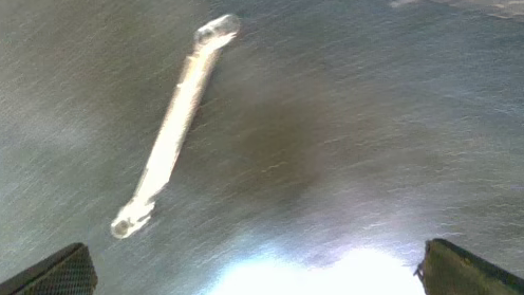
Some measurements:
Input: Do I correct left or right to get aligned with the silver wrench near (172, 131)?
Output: Left.
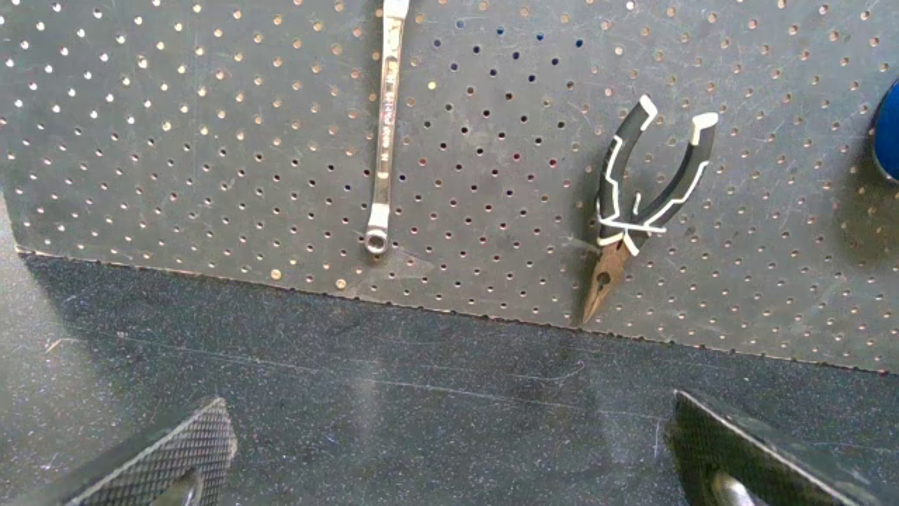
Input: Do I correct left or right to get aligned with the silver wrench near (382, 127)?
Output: Left.
